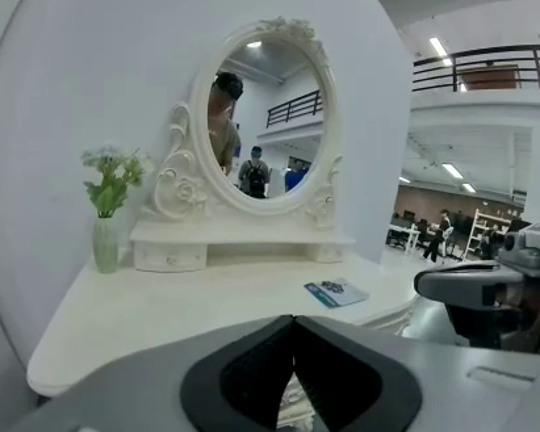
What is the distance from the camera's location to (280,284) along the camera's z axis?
507 mm

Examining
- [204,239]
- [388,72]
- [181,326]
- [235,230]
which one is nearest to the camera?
[181,326]

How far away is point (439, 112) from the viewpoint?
2210 millimetres

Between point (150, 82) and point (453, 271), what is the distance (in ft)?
2.456

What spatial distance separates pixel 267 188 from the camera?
2.334ft

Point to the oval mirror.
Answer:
[263,109]

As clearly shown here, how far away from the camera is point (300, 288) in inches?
19.61

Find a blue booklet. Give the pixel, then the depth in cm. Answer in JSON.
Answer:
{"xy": [337, 294], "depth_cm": 47.7}

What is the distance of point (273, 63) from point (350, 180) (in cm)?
57.7

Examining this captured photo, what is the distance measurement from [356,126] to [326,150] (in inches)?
8.83

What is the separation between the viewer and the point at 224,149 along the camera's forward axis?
60.6 cm

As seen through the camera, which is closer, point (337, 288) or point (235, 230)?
point (337, 288)

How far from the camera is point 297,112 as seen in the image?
711mm

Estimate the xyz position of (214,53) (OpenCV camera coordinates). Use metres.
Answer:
(-0.176, -0.487, 0.498)

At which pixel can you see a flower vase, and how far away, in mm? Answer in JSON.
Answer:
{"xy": [107, 233], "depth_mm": 382}

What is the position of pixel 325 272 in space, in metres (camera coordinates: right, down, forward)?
(0.180, 0.187, 0.623)

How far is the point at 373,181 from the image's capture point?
0.957 metres

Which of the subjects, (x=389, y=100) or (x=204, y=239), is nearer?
(x=204, y=239)

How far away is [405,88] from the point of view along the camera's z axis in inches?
38.77

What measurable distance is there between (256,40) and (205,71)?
220 mm
